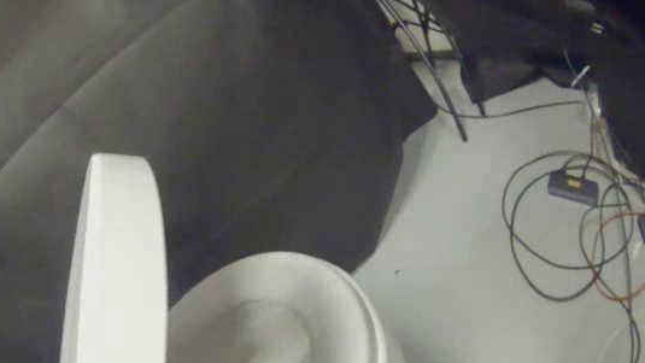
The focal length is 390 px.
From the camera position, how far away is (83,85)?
53.3cm

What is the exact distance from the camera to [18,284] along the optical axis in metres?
0.52

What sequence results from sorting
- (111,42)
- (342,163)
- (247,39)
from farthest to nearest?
(342,163)
(247,39)
(111,42)

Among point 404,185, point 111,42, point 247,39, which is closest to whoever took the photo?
point 111,42

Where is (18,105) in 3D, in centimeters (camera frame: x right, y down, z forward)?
(-44.1, -17.6, 48.5)

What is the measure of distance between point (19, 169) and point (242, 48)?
440 millimetres

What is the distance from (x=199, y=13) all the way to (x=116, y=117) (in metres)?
0.25

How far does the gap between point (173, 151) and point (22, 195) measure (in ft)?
0.88

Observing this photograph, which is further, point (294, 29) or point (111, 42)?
point (294, 29)

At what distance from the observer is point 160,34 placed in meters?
0.58

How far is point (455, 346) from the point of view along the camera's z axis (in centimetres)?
61.0

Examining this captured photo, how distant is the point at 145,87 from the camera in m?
0.58

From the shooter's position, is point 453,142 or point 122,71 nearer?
point 122,71

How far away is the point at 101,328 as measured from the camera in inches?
4.54

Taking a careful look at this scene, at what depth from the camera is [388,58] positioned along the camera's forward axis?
95.7 cm

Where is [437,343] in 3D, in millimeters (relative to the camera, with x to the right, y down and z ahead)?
(225, 294, 636)

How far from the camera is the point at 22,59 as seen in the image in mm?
475

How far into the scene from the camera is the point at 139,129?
592mm

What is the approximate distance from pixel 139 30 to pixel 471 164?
75.9cm

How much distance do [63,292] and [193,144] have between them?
0.40 metres

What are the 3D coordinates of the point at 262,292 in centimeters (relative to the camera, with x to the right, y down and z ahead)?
(-5.6, 12.0, 36.0)

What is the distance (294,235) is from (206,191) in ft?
0.69

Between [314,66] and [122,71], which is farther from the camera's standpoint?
[314,66]
